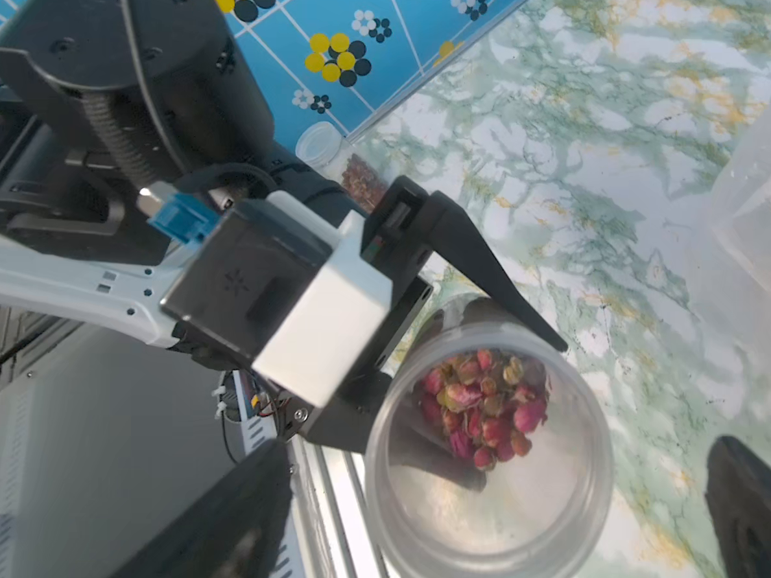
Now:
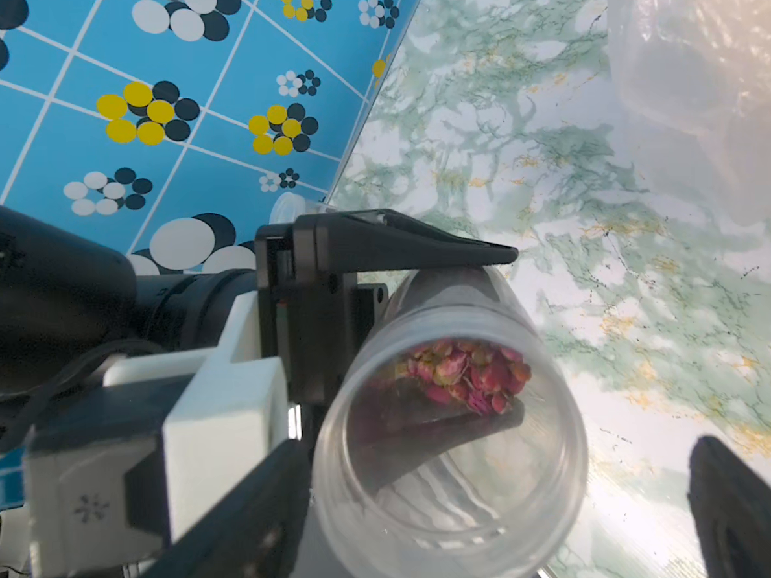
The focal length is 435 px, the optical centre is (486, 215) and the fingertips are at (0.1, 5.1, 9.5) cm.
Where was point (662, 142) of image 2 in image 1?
[732, 281]
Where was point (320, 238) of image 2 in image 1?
[443, 218]
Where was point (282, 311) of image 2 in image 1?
[374, 246]
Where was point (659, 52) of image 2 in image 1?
out of view
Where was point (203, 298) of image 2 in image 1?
[313, 190]
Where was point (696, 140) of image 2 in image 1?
[765, 295]
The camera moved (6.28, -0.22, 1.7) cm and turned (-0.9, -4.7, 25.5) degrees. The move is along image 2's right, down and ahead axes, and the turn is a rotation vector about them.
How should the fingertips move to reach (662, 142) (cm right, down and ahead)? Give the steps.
Same point in image 1: (732, 281)
Lens distortion: small
With the camera's turn undone = (732, 281) rotated by (0.9, 4.7, -25.5) degrees = (784, 151)
Disparity in x = 784 - 662 = 122 px
Pixels from centre = 784 - 486 = 298 px
Depth = (focal length * move right - pixels from centre * move ahead) / disparity = (435 * 6.28 - 298 * 1.7) / 122 = (2731.8 - 506.6) / 122 = 2225.2 / 122 = 18.2 cm
Right of the camera: about 7.3 cm
Down from the camera: about -2.8 cm
From the fingertips = (right, down, depth) - fingertips = (7.3, -2.8, 18.2) - (0.1, 5.1, 9.5) = (7.2, -7.9, 8.7) cm
Would the fingertips close on that exact spot? no
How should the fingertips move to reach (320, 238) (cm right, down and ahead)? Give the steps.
Same point in image 1: (443, 218)
Lens distortion: small
With the camera's turn undone = (443, 218) rotated by (0.9, 4.7, -25.5) degrees = (482, 222)
Disparity in x = 482 - 320 = 162 px
Pixels from centre = 482 - 486 = -4 px
Depth = (focal length * move right - pixels from centre * move ahead) / disparity = (435 * 6.28 - (-4) * 1.7) / 162 = (2731.8 - (-6.8)) / 162 = 2738.6 / 162 = 16.9 cm
Right of the camera = (x - centre x) * depth / focal length = (320 - 486) * 16.9 / 435 = -6.4 cm
Down from the camera = (y - centre y) * depth / focal length = (238 - 215) * 16.9 / 435 = 0.9 cm
From the fingertips = (right, down, depth) - fingertips = (-6.4, 0.9, 16.9) - (0.1, 5.1, 9.5) = (-6.5, -4.2, 7.4) cm
Would the fingertips close on that exact spot? no
